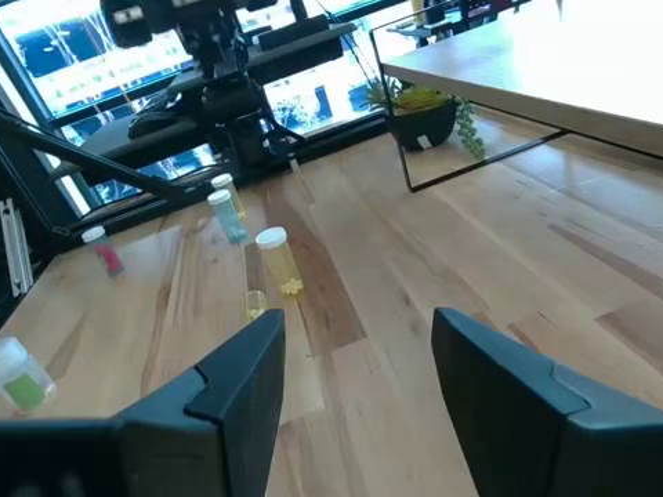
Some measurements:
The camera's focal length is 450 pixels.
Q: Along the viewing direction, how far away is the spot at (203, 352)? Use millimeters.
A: Close to 376 mm.
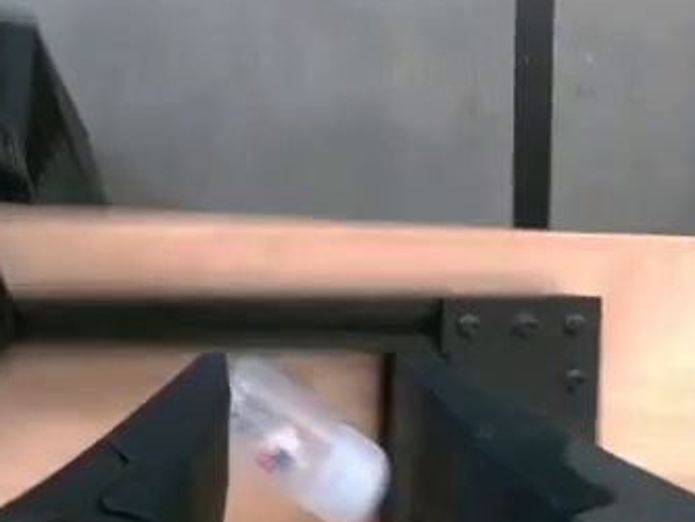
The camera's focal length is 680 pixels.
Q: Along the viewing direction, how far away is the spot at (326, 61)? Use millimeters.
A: Close to 1119 mm.
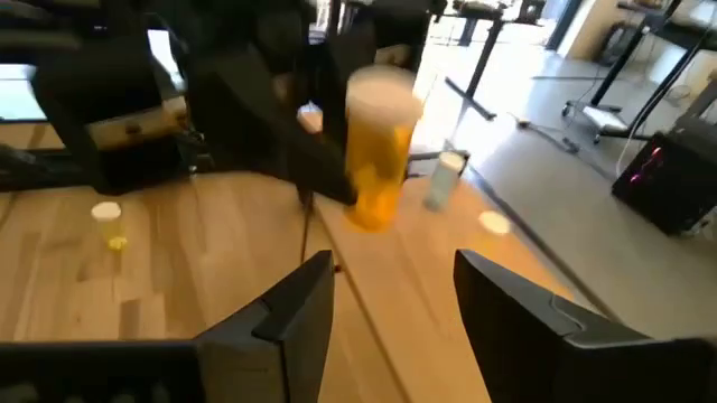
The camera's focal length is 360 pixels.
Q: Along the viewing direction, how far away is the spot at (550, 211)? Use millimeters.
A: Close to 2251 mm.
